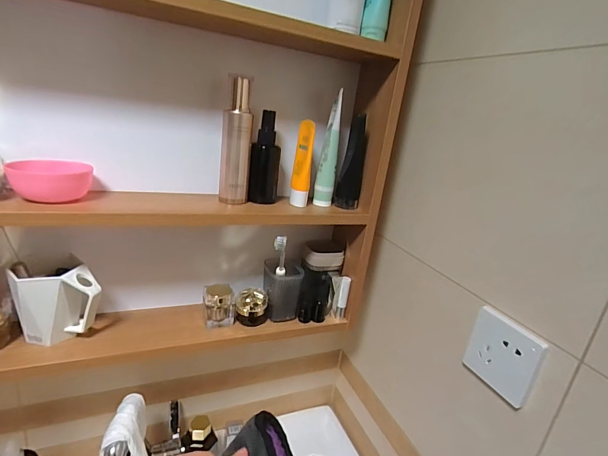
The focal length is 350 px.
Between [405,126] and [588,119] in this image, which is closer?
[588,119]

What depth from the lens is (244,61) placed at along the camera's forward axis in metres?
0.523

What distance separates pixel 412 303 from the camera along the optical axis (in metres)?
0.581

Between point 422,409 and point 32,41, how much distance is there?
74.3 cm

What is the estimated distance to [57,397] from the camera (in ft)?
1.908

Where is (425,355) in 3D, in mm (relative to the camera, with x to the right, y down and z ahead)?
(191, 201, 548)

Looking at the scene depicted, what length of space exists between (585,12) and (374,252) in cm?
43.6

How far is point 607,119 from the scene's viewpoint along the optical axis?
0.344m

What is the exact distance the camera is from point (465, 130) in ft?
1.598

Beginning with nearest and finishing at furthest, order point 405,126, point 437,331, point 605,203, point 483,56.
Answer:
point 605,203 < point 483,56 < point 437,331 < point 405,126

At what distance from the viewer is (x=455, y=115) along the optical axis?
0.502 metres

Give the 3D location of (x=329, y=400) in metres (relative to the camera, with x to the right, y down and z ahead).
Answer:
(0.062, 0.414, 0.837)

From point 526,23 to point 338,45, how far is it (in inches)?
9.08

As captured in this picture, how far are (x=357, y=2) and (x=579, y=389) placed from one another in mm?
531

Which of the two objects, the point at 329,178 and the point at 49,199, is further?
the point at 329,178

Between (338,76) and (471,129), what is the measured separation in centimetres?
21.5

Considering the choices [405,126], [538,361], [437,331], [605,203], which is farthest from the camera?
[405,126]

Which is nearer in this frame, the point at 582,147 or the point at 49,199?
the point at 582,147

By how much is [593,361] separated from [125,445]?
1.888 feet

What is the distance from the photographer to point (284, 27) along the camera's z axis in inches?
18.99

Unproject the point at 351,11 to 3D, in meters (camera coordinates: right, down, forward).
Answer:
(0.065, -0.298, 0.478)

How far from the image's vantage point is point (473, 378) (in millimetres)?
468

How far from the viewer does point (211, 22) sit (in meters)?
0.469
